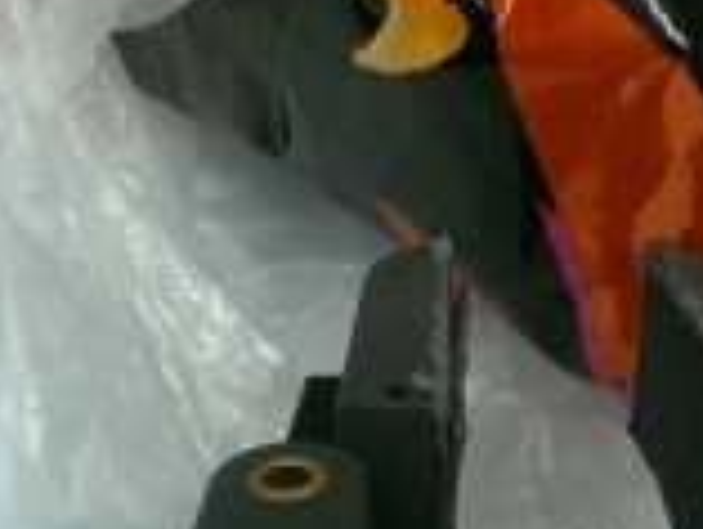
How far does the spot at (181, 490) lie from the point of view of this shot, in mm? A rough figure will do. Number only. Answer: 153
In the actual world, the spot at (329, 280) is how far from the spot at (181, 490), in mm? A rough figure will do. Number only. Answer: 42
Can you measure the spot at (432, 109) to the spot at (445, 105), in mm? A rough figure will do. Number only. Answer: 2
Estimate how far from the lens the spot at (454, 221) is. (in mm) A rough figure will do. Number only. Answer: 110
checking depth order, the spot at (432, 109) or the spot at (172, 199) nearer the camera? Answer: spot at (432, 109)
